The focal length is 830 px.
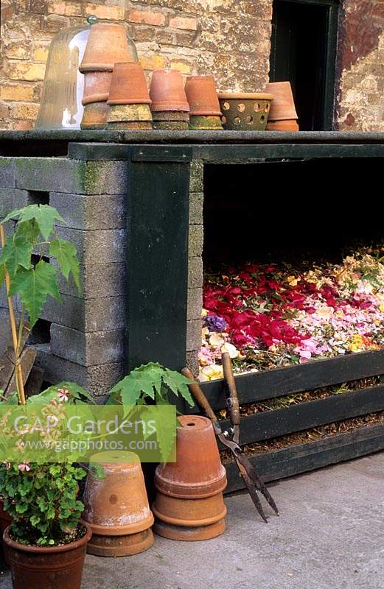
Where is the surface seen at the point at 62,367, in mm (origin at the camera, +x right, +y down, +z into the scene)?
(-634, 358, 4035)

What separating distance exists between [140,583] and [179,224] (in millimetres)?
1621

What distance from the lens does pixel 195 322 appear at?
4152mm

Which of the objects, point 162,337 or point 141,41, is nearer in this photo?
point 162,337

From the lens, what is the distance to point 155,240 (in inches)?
152

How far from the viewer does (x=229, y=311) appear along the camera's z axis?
191 inches

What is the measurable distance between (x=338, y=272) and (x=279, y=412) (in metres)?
1.79

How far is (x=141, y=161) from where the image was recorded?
3789mm

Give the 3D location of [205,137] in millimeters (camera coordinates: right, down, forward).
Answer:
(66, -789, 4141)

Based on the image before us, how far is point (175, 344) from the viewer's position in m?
3.99

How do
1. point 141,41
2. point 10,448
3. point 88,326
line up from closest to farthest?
point 10,448
point 88,326
point 141,41

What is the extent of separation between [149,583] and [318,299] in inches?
101

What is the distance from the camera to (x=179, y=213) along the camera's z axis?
3918mm

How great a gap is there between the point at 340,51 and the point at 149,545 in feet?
17.0

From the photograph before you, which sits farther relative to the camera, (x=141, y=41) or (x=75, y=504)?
(x=141, y=41)

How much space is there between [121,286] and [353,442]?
1.82m

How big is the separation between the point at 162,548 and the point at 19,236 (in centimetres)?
153

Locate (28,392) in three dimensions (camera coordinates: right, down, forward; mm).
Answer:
(-787, 473, 3975)

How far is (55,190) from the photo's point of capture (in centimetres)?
395

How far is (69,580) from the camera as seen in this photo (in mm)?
3178

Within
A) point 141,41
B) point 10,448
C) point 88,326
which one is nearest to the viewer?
point 10,448

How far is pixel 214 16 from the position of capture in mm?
6547

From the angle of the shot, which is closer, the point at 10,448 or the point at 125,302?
the point at 10,448
